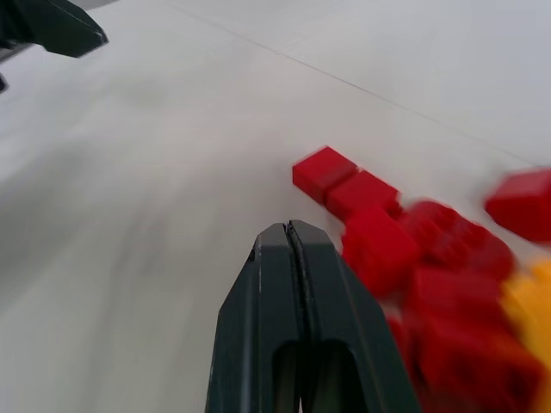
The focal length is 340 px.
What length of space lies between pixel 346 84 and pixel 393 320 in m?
0.23

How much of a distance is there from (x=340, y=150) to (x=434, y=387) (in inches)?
6.50

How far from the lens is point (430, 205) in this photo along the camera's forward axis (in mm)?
177

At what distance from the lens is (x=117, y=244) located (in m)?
0.21

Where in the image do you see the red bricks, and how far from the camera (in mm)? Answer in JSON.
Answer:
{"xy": [371, 250], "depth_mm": 153}

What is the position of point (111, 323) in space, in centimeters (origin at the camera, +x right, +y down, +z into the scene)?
(-8.2, 6.1, 17.4)

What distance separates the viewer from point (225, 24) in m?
0.44

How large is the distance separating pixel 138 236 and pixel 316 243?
167 mm

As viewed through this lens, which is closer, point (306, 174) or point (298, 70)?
point (306, 174)

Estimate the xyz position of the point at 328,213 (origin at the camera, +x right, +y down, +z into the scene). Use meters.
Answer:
(0.035, 0.005, 0.210)

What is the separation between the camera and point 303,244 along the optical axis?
74 mm

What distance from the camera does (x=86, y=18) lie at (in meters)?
0.19

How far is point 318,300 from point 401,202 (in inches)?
6.49

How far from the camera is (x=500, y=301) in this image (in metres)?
0.13

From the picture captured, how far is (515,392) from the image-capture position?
10.9 cm

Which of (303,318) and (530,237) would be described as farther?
(530,237)

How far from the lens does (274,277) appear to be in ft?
0.22
